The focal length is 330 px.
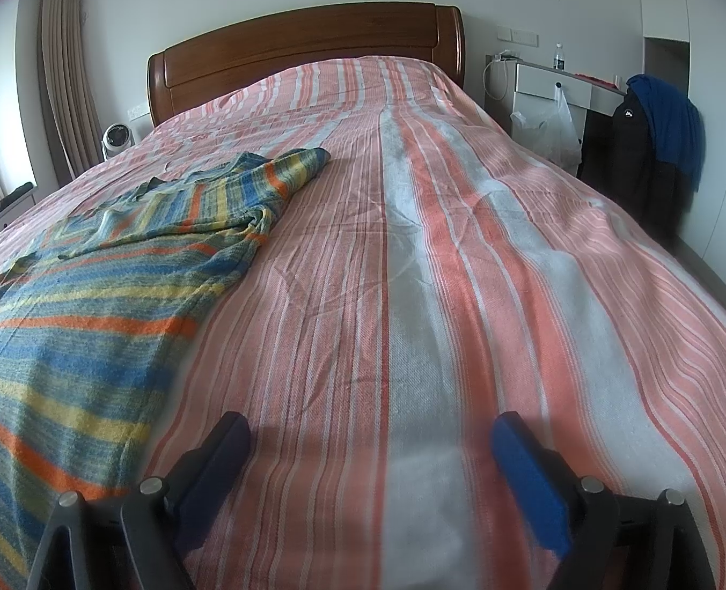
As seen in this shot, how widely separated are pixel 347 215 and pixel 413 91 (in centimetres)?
123.0

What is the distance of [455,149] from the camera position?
337 mm

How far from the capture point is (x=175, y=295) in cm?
15.2

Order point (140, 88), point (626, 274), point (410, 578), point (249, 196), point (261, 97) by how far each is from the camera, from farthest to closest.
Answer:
point (140, 88), point (261, 97), point (249, 196), point (626, 274), point (410, 578)

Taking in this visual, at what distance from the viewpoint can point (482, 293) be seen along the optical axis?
0.151m

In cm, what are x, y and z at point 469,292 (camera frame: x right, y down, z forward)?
(5.1, -0.2, 15.2)

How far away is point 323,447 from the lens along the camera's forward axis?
9.3 cm

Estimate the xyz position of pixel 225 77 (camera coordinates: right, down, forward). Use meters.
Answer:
(-0.749, -1.216, 1.416)

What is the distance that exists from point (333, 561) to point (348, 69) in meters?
1.570

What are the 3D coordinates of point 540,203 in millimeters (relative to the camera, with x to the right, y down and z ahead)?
(139, -75, 228)

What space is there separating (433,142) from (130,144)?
89.93 inches

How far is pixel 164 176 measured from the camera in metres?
0.430

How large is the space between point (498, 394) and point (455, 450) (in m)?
0.028

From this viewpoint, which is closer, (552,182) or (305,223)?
(305,223)

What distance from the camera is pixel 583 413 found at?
0.307 ft

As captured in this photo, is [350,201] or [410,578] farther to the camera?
[350,201]

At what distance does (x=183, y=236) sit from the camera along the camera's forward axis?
219 millimetres

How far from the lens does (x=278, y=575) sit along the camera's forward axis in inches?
2.39

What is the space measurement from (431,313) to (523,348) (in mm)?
42

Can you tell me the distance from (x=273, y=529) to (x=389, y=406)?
54mm

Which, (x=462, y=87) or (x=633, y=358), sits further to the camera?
(x=462, y=87)

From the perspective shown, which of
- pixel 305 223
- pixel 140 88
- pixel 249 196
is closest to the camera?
pixel 305 223

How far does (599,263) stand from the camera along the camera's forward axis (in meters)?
0.163
